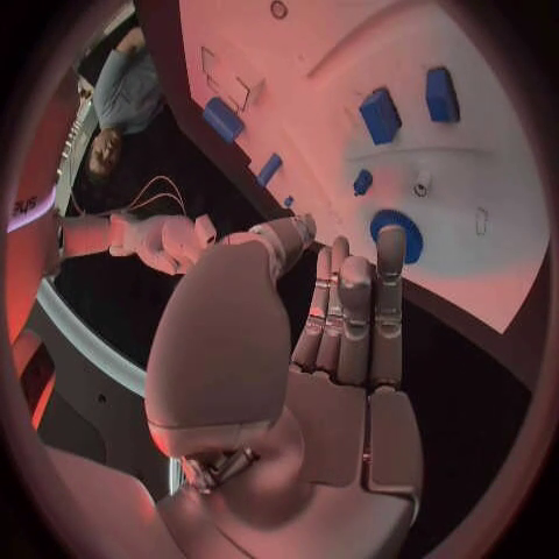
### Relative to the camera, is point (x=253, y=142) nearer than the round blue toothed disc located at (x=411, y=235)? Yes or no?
No.

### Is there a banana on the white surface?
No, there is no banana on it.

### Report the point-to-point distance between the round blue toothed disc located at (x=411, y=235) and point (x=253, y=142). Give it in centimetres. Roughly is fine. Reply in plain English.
About 23 centimeters apart.

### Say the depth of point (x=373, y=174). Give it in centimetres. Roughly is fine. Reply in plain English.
11 centimeters from the camera.

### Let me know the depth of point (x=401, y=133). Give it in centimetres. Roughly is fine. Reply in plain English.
The depth is 6 centimeters.

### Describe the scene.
A large robotic hand fills the foreground, in front of a pale board or table with several blue parts on it. Another robotic hand is to the left, and a person in a light-coloured shirt appears upside down in the upper left. Reddish light tints much of the scene.

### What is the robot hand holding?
Nothing that can be seen.

